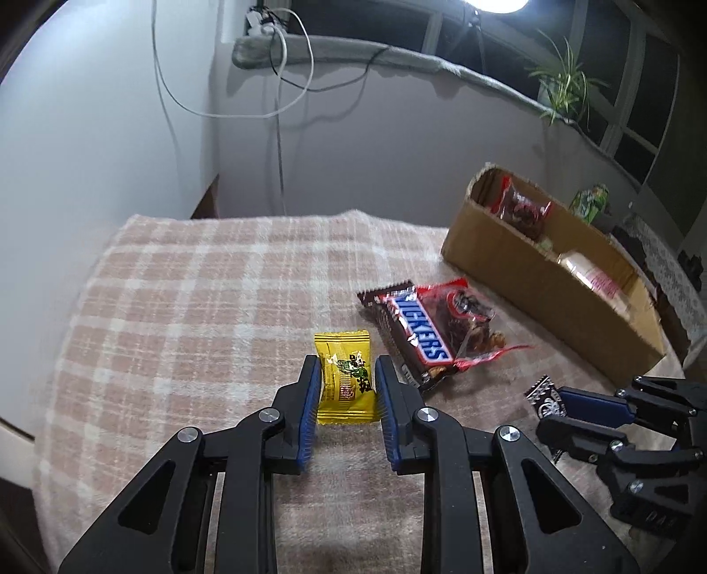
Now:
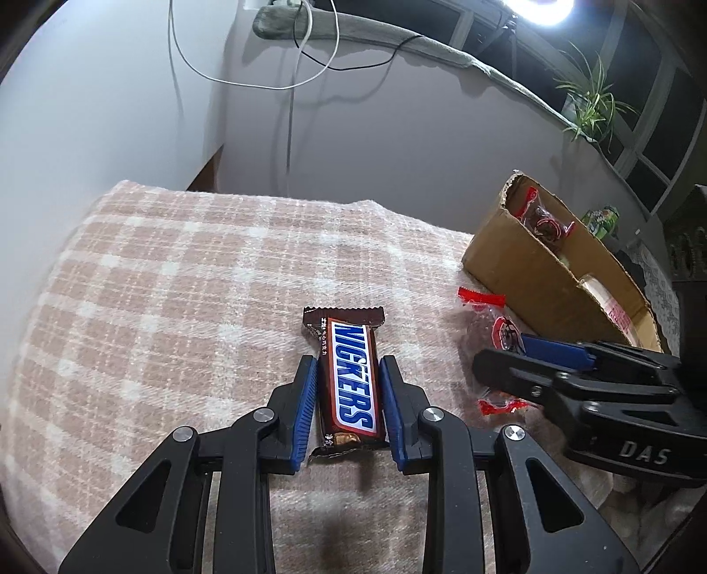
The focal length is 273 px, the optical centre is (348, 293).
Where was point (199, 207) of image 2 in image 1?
[207, 232]
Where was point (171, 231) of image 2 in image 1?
[185, 254]
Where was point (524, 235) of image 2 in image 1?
[489, 221]
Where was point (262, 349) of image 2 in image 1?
[270, 341]
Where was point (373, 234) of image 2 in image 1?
[359, 238]
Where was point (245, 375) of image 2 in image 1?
[258, 362]
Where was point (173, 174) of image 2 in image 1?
[178, 205]
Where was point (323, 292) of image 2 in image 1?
[318, 291]
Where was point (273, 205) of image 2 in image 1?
[270, 224]
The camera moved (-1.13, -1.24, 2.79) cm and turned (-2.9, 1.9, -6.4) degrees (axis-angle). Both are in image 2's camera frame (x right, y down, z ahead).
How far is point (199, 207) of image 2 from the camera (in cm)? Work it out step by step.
In image 1: (207, 232)
Lens distortion: too large to triangulate
Depth by eye ≈ 17.1 cm
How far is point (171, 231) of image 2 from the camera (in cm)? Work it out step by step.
In image 1: (185, 254)
Lens distortion: too large to triangulate
Depth by eye ≈ 15.3 cm
